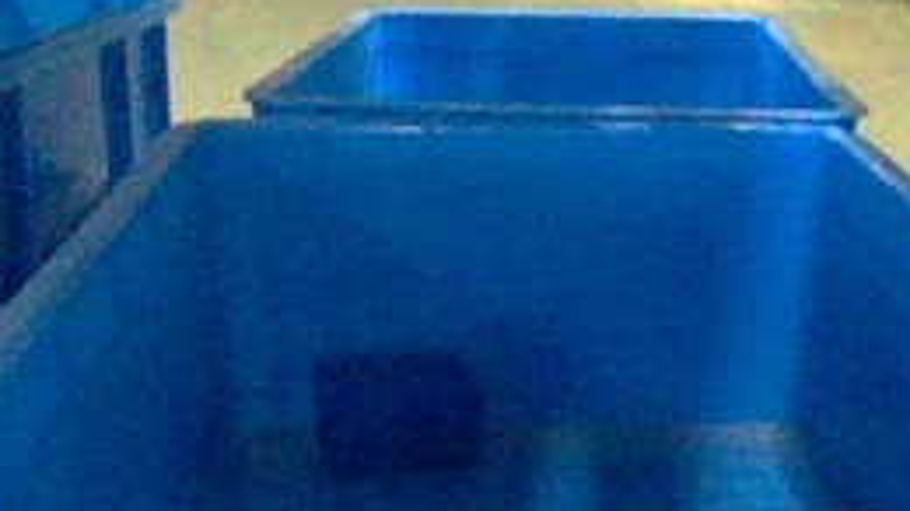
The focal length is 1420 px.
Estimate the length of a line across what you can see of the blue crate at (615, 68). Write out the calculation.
Actual size ~ 33.3 cm
Endpoints: (289, 64), (821, 72)
Size in the image = sqrt((821 - 289)**2 + (72 - 64)**2) = 532 px
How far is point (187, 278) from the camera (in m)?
0.607
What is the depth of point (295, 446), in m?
0.708
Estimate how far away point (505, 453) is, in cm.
73.0
